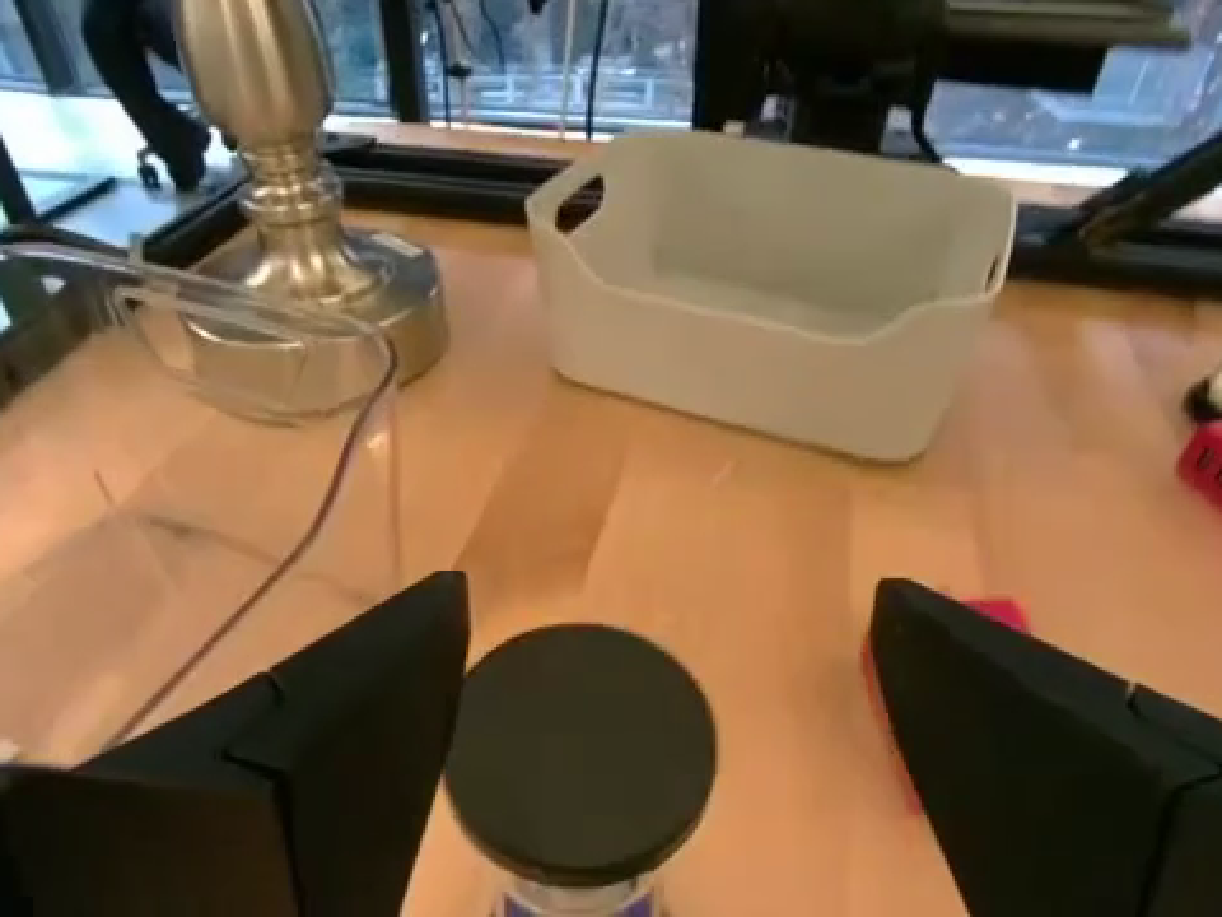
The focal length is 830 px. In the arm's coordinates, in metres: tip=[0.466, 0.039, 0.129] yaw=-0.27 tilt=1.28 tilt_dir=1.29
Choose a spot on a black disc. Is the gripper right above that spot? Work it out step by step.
Black disc: at (586, 742)
Spot straight below the gripper: (650, 773)
Offset right in the picture ≈ -0.011 m
Offset up in the picture ≈ 0.005 m
Picture right, in the arm's axes = (cos(yaw), sin(yaw)) = (cos(-0.27), sin(-0.27)) = (0.964, -0.267)
Picture up, in the arm's axes = (-sin(yaw), cos(yaw)) = (0.267, 0.964)
Move = offset right × picture right + offset up × picture up = -0.011 × (0.964, -0.267) + 0.005 × (0.267, 0.964) = (-0.009, 0.008) m
Goal = tip + move = (0.466, 0.039) + (-0.009, 0.008) = (0.457, 0.047) m
Length of the move = √((-0.009)² + 0.008²) = 0.012 m
Lined up (within 0.02 m)? 0.012 < 0.02, so yes
